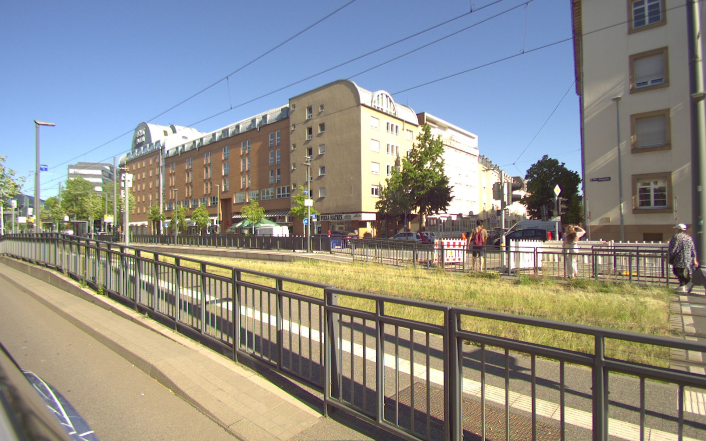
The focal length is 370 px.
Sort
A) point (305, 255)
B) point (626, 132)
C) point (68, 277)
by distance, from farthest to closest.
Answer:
point (626, 132)
point (305, 255)
point (68, 277)

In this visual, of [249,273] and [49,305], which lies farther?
[249,273]

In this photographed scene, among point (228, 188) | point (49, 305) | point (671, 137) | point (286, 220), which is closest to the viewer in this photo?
point (49, 305)

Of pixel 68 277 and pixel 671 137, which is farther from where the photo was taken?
pixel 671 137

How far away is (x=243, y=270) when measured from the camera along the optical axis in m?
13.4

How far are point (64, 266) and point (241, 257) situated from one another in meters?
10.7

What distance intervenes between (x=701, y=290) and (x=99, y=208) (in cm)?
5399

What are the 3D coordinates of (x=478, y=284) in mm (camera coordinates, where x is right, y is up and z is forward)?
(3449, -1669, 9635)

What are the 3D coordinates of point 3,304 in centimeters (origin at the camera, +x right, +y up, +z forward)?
(-710, -172, 757)

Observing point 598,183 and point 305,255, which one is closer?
point 305,255

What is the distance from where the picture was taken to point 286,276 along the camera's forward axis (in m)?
12.3

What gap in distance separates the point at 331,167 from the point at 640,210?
3248 centimetres

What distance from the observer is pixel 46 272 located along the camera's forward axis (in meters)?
9.57

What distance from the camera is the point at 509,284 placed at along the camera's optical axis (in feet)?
32.7

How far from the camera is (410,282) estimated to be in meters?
10.4

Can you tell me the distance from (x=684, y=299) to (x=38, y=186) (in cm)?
1811

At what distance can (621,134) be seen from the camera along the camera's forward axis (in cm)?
1989

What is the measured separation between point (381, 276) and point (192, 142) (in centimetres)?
7247

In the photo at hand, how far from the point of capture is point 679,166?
18328 mm

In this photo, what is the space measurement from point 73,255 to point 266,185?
48655mm

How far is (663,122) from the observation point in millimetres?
18902

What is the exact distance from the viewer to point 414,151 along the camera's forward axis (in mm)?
46185

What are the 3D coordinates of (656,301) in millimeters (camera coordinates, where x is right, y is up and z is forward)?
(5869, -1527, 6960)
